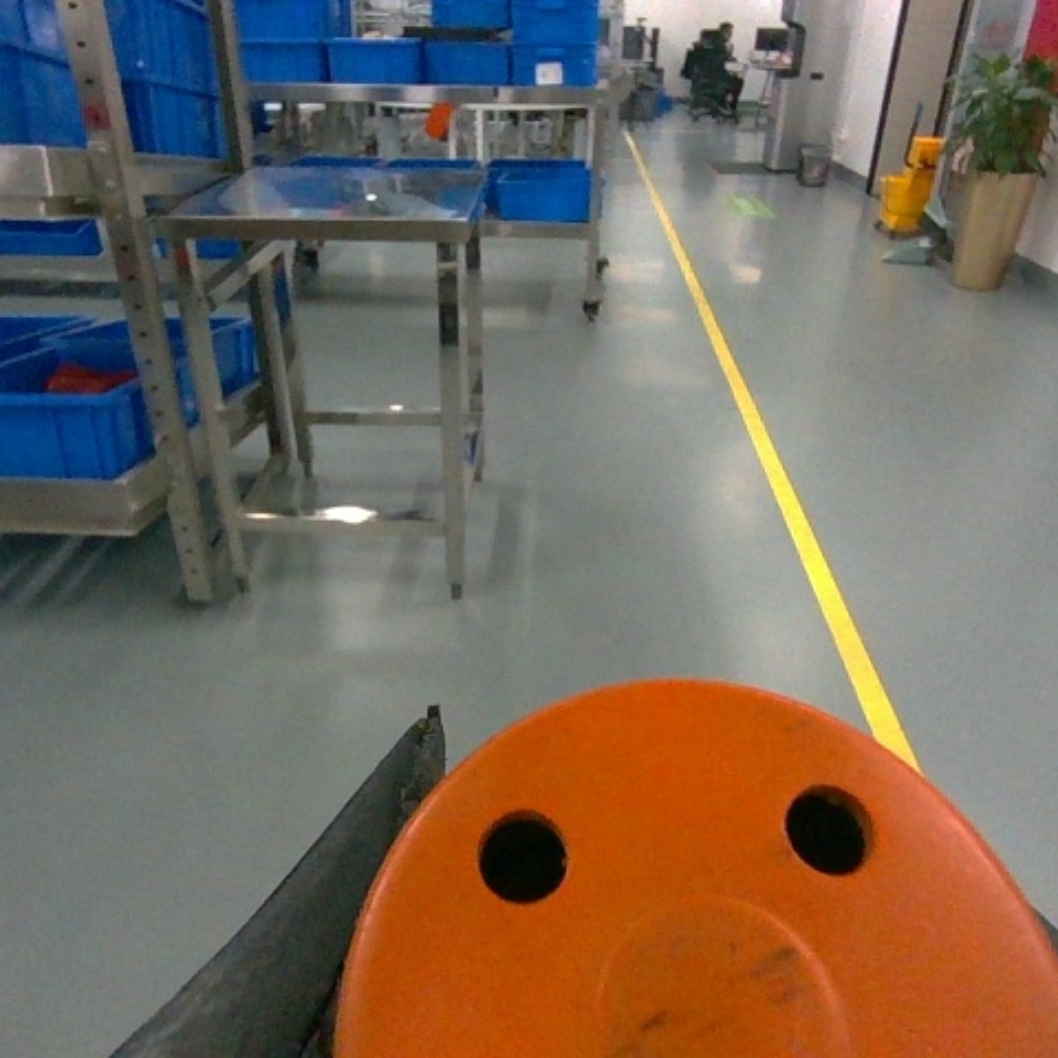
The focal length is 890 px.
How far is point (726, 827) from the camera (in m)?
0.071
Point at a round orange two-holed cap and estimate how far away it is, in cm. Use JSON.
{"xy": [713, 884], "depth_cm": 7.1}
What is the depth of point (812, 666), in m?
1.756
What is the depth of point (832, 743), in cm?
7.1
